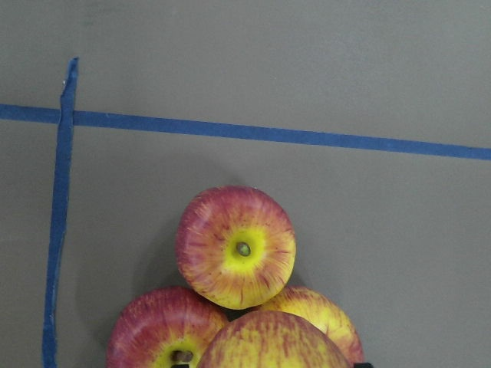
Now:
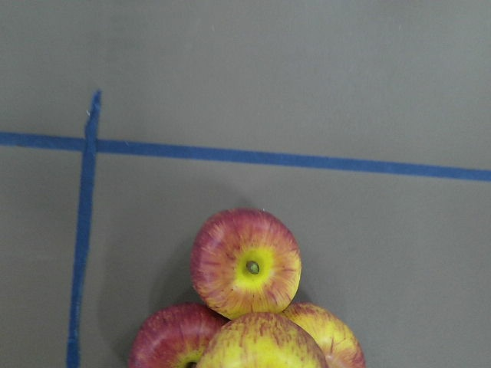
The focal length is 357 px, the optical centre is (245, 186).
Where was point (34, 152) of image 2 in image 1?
[4, 123]
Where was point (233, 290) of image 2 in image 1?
[222, 274]
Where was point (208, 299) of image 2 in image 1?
[194, 283]
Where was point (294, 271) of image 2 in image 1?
[288, 252]
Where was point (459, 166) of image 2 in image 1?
[461, 145]
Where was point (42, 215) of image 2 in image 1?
[14, 192]
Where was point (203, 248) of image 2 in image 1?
[189, 228]
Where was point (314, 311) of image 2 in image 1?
[308, 296]
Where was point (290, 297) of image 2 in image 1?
[283, 280]
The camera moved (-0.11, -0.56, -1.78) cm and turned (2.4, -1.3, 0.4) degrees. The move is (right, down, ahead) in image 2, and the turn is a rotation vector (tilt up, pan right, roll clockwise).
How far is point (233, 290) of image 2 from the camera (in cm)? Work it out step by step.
Same point in image 1: (222, 274)
Lens distortion: small
Corrected for the turn = (222, 274) rotated by (-2.4, 1.3, -0.4) degrees = (231, 290)
Parallax in x = 231 - 233 = -2 px, too small to triangulate
Estimated depth: about 19.9 cm
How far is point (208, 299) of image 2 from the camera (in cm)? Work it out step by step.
Same point in image 1: (194, 283)
Lens distortion: small
Corrected for the turn = (194, 283) rotated by (-2.4, 1.3, -0.4) degrees = (202, 299)
Parallax in x = 202 - 208 = -6 px, too small to triangulate
Estimated depth: about 20.2 cm
